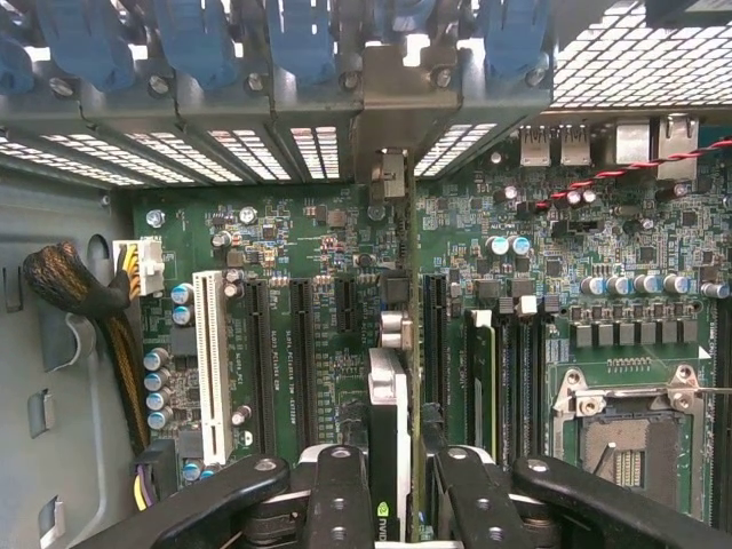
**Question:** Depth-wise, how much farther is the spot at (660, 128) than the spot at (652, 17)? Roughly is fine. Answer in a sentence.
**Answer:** Seen from the camera, the spot at (660, 128) lies further off than the spot at (652, 17) by about 99 mm.

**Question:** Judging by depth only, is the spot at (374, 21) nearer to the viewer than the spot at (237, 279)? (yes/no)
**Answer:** Yes

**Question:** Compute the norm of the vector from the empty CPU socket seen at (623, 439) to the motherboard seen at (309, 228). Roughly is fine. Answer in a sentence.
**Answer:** Measured point to point, the empty CPU socket seen at (623, 439) and the motherboard seen at (309, 228) are 183 mm apart.

